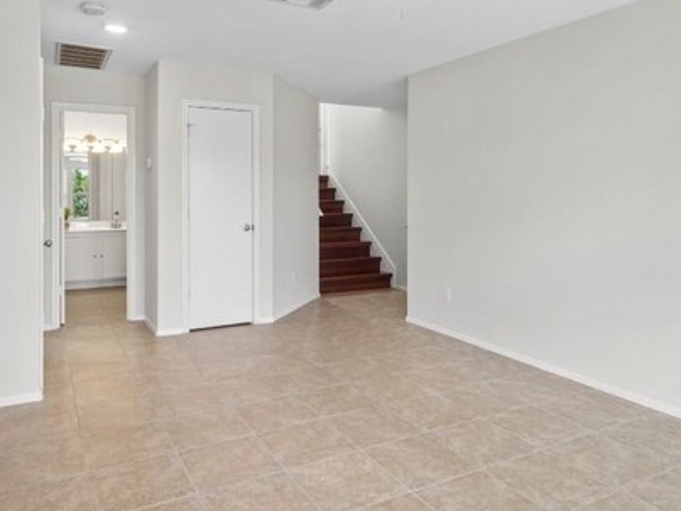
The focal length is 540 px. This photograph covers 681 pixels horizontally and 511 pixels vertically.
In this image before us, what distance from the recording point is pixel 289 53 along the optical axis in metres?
4.56

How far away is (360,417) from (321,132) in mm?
6856

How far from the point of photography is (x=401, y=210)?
7.47 meters

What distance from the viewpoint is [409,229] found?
5.58 meters

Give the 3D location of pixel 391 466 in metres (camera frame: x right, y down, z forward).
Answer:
(0.24, 1.00, 2.65)

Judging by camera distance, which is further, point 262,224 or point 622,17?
point 262,224

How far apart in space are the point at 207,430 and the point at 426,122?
3.52 m

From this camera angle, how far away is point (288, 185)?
19.0 feet

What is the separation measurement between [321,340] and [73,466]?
2.56 m

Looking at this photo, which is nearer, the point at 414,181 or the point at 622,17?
the point at 622,17

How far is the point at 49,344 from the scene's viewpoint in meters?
4.66

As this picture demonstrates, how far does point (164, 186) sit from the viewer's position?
4853 millimetres

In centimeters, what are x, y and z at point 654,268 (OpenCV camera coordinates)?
(190, 7, 340)

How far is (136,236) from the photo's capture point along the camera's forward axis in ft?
17.8

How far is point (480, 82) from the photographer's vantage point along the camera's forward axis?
4.56m

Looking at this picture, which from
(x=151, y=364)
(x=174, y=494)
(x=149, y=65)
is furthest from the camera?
(x=149, y=65)

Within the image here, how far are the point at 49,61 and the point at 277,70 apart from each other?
2.12 m

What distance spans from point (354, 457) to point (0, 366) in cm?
222

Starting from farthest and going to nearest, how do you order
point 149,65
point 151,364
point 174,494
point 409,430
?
point 149,65 → point 151,364 → point 409,430 → point 174,494

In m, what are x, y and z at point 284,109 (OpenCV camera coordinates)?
(-0.60, -1.55, 5.63)

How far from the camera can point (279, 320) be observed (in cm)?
558

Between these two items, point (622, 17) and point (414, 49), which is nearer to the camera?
point (622, 17)

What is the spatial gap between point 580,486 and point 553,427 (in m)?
0.65
